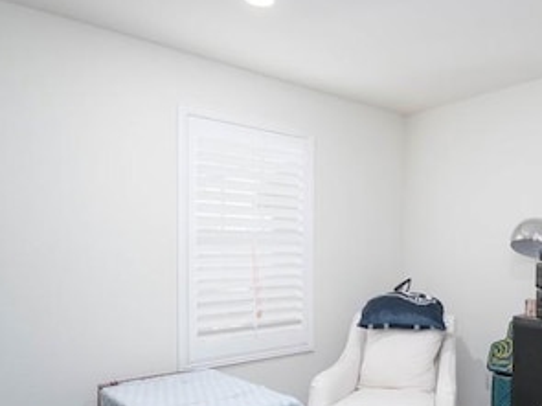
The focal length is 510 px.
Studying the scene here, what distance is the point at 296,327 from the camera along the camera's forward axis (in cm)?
345

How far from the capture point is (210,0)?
257 centimetres

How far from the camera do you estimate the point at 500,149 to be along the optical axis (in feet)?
10.9

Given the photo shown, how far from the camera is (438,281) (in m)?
3.74

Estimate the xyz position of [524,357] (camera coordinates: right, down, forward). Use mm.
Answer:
(1379, 842, 2473)

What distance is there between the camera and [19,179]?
2752 millimetres

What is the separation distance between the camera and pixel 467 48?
2.78 meters

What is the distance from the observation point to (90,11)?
9.28 ft

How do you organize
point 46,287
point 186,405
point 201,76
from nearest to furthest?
point 186,405
point 46,287
point 201,76

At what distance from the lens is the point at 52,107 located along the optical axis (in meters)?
2.85

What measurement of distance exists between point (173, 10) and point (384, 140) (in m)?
1.93

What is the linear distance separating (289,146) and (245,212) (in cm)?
57

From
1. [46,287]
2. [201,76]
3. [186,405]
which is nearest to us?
[186,405]

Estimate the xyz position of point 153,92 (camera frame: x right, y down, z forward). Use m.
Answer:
(-0.59, -0.58, 3.11)

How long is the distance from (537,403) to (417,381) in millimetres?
698

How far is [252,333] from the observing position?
3.28 meters

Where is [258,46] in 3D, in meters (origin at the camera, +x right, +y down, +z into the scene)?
(-0.03, -0.85, 3.04)

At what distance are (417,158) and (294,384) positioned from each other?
6.58 feet

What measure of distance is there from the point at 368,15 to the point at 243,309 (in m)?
1.85

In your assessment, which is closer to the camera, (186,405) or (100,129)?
(186,405)

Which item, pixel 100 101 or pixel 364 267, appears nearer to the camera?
pixel 100 101

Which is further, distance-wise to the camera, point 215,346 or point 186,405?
point 215,346

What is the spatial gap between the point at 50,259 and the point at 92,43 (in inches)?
43.8
